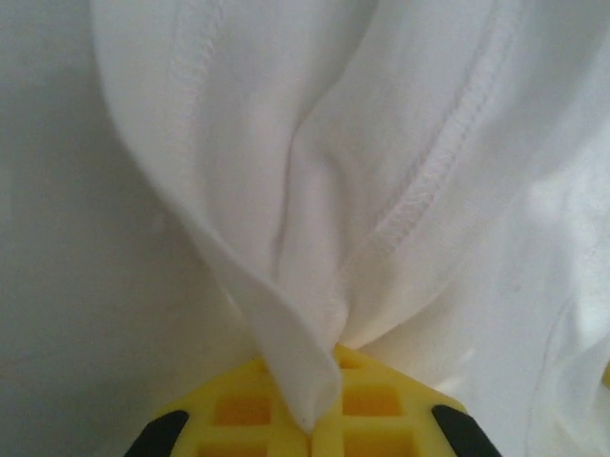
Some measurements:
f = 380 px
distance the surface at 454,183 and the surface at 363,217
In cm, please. 2.7
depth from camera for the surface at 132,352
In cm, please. 7.4
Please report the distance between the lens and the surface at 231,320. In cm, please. 8.2
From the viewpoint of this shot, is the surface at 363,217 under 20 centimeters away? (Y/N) Y
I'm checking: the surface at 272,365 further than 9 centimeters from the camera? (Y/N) N
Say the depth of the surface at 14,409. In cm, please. 6.5
